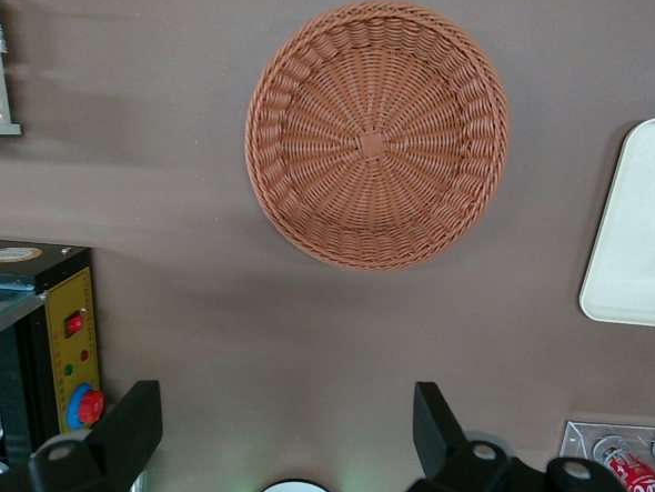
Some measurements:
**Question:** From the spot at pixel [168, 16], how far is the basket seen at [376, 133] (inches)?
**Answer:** 11.0 in.

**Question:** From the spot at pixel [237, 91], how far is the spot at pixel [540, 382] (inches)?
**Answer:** 22.7 in.

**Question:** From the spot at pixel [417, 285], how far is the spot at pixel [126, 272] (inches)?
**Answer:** 15.7 in.

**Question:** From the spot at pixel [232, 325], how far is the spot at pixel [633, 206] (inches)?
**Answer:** 21.7 in.

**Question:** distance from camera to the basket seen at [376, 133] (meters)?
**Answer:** 0.521 m.

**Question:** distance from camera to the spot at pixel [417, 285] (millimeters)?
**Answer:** 585 mm.

